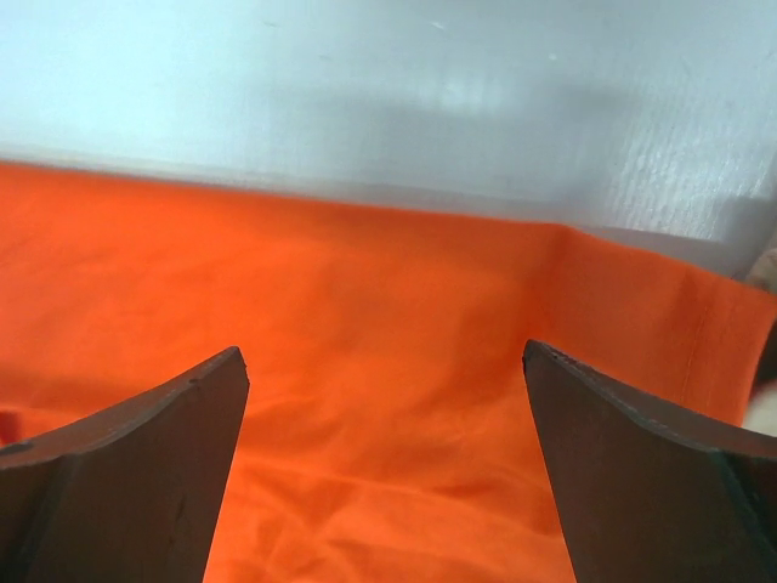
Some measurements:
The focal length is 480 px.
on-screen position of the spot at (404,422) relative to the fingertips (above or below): below
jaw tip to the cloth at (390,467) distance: 10.7 cm
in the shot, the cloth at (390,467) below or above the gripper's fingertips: below
